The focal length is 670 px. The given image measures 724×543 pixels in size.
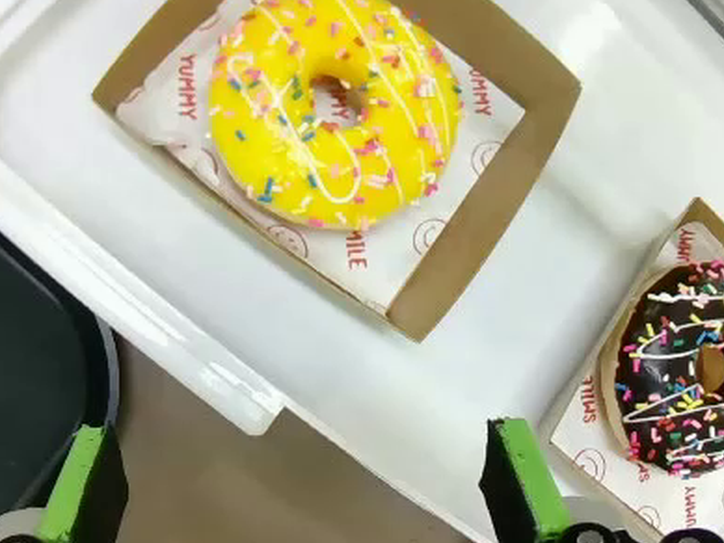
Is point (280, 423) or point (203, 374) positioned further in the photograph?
point (280, 423)

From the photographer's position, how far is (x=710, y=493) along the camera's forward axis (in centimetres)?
27.3

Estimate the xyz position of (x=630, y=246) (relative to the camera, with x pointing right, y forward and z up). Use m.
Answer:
(0.123, 0.292, 0.010)

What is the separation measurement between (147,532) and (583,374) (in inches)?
7.14

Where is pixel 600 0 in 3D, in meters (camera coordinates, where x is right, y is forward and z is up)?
(0.121, 0.305, 0.135)

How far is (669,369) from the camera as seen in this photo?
24.6cm

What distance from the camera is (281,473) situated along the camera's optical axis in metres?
0.248

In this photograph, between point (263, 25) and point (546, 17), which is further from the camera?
point (546, 17)

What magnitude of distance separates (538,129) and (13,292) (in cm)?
21.5

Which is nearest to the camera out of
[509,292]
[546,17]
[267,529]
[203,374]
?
[203,374]

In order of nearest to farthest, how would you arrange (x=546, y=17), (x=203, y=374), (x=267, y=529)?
(x=203, y=374) < (x=267, y=529) < (x=546, y=17)

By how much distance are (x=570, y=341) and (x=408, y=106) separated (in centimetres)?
12.4

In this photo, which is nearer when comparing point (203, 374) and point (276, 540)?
point (203, 374)

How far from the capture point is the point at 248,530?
0.242 meters

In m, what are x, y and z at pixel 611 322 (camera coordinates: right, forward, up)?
(0.104, 0.266, -0.022)

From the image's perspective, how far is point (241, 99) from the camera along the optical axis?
21.7cm

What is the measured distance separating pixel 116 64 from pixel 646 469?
10.49 inches

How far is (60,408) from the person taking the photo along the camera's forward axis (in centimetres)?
22.8

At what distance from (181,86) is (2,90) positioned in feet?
0.226

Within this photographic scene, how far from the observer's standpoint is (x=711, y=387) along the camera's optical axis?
0.265 meters

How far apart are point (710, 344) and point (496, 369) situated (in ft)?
0.308

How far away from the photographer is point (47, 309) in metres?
0.230

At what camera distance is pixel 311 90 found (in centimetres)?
22.8
